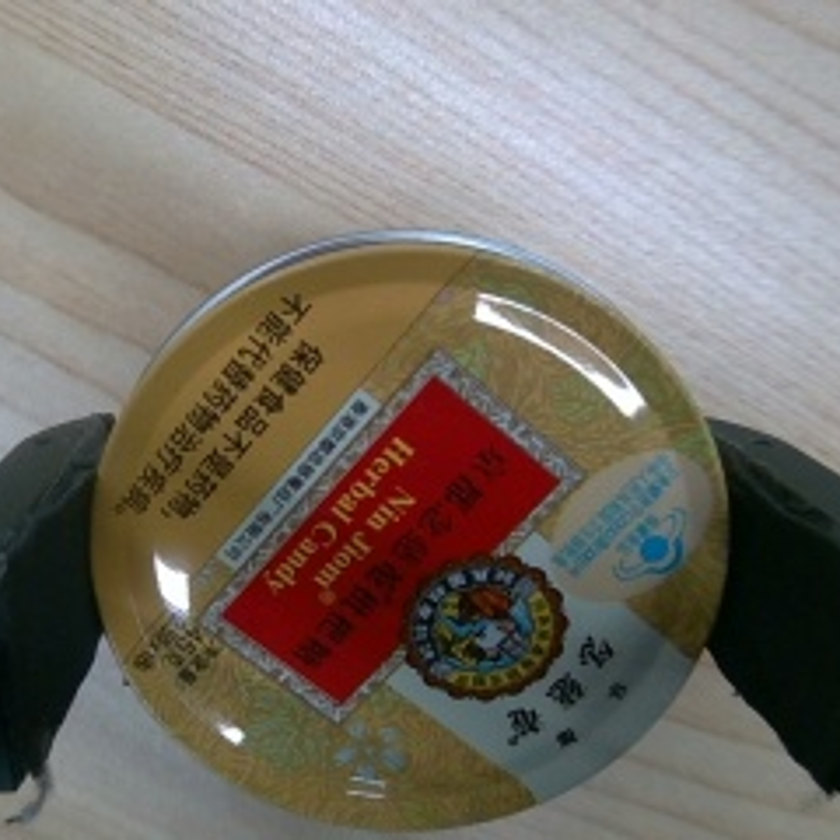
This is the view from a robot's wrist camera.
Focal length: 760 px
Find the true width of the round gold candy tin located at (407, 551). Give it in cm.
about 7 centimetres

